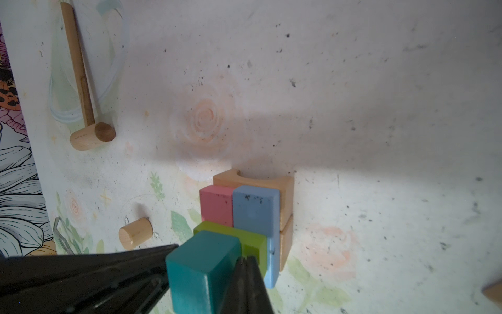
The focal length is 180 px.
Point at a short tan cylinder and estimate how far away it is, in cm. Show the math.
Position in the image: (136, 232)
Endpoints: (130, 223), (141, 243)
Size in the image = sqrt((141 - 130)^2 + (243 - 223)^2) = 23 px
Physical size ≈ 2.8 cm
Depth = focal length * physical size / size in the image = 180 * 2.8 / 23 = 21.9 cm
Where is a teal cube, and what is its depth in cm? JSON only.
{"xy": [201, 263], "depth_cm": 8.5}
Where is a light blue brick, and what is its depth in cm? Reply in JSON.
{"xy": [255, 202], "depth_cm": 10.9}
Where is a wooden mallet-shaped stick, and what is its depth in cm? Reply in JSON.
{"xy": [89, 138], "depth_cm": 22.9}
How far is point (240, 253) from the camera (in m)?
0.101
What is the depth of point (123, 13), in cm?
19.6
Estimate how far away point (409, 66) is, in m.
0.100
